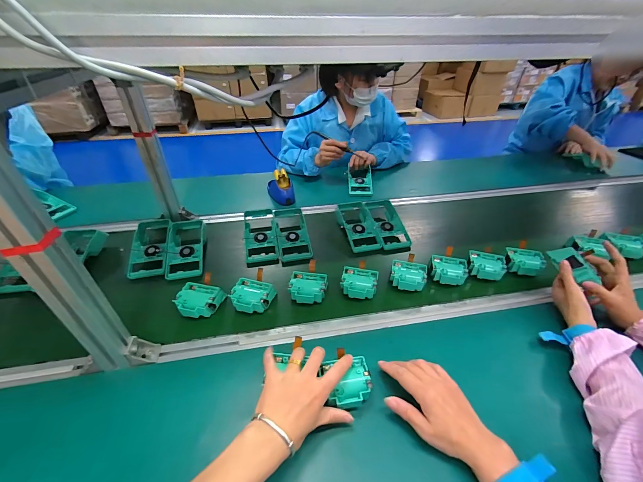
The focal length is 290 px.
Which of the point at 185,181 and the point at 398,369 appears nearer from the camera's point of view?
the point at 398,369

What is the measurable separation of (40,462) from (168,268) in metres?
0.366

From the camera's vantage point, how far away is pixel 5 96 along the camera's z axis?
1.008 ft

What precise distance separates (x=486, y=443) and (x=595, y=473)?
160 millimetres

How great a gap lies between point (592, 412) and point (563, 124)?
1.142m

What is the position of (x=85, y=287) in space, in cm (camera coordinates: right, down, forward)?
(-32.2, 6.3, 39.4)

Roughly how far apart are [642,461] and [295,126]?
1184 mm

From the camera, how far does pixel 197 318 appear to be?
0.561m

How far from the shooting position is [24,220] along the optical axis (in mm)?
310

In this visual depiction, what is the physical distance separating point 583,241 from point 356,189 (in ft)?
2.083

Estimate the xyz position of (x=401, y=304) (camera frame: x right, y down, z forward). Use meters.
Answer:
(0.170, 0.135, 0.615)

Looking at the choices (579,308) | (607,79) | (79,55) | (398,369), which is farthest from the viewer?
(607,79)

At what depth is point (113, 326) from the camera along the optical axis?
0.449 metres

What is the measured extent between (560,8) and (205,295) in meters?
0.666

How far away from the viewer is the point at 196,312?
1.817 feet

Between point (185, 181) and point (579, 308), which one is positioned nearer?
point (579, 308)

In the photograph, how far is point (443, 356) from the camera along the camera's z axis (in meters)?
0.528

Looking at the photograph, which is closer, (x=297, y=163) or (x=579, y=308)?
(x=579, y=308)

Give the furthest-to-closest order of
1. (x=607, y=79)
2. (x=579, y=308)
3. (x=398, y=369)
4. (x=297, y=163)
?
(x=607, y=79)
(x=297, y=163)
(x=579, y=308)
(x=398, y=369)

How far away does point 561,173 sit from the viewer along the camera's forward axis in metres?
1.241

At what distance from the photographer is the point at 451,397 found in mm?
399

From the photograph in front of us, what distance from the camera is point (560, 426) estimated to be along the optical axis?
41.7 cm

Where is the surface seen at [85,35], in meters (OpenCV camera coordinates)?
(-0.218, -0.189, 0.266)
